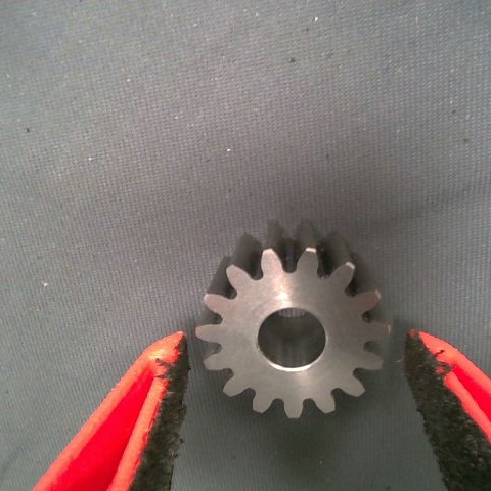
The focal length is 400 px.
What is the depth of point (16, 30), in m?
0.092
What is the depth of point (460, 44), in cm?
8.9
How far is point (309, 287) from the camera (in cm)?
8.5
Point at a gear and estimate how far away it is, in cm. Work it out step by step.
Location: (293, 332)
Edges: (236, 249), (332, 389)
Apparent size = √((332 − 236)² + (389 − 249)²) = 170 px
Physical size ≈ 4.0 cm
Distance from the camera = focal length × physical size / apparent size = 400 × 4.0 / 170 = 9.4 cm
